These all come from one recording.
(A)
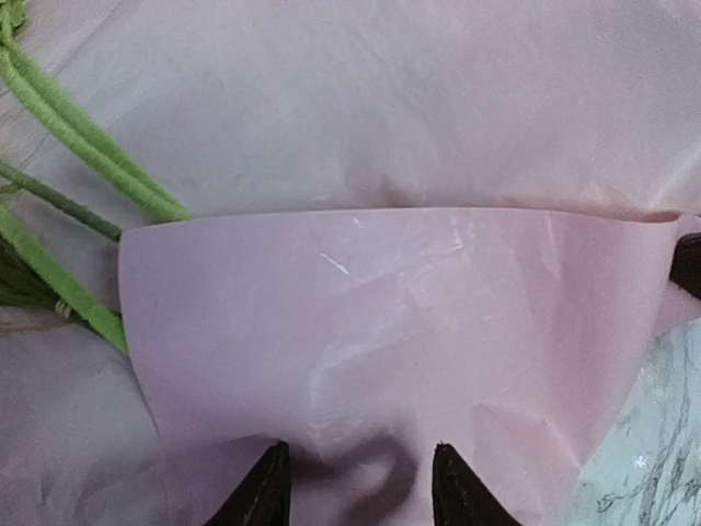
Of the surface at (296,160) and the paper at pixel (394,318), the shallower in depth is the paper at pixel (394,318).
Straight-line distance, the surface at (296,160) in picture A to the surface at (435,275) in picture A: 7.2 cm.
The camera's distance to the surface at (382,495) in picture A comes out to 9.7 cm.
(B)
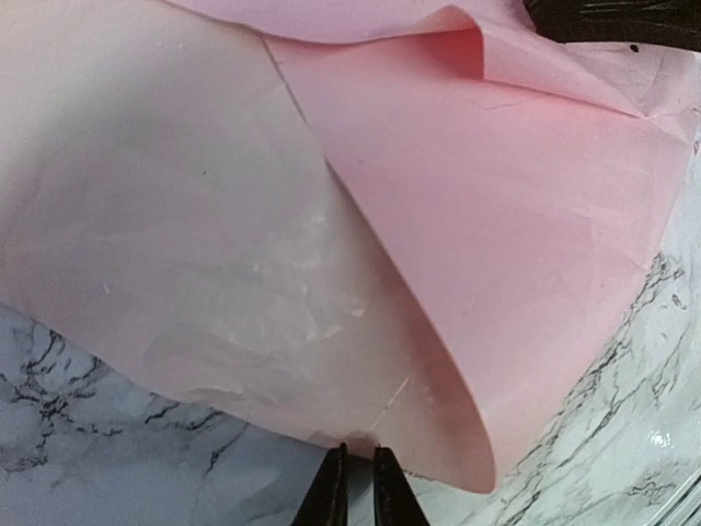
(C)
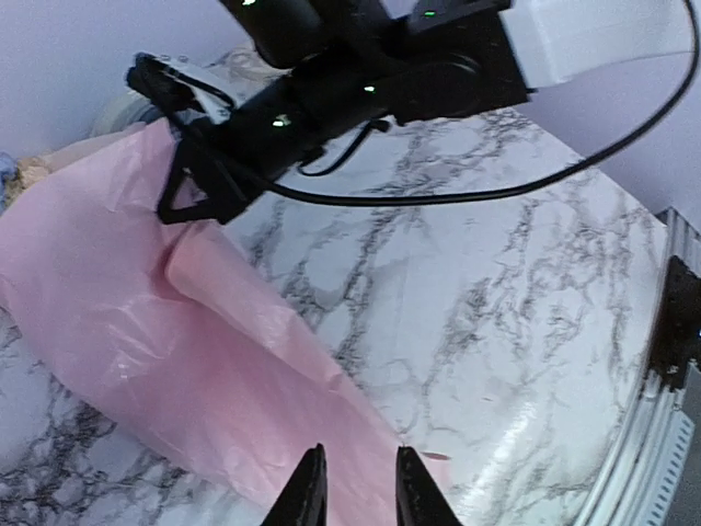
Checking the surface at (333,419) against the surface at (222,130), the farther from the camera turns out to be the surface at (333,419).
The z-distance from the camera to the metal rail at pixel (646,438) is 28.9 cm.
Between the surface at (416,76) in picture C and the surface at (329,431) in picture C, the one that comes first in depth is the surface at (416,76) in picture C.
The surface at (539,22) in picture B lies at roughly 9.0 cm from the camera.
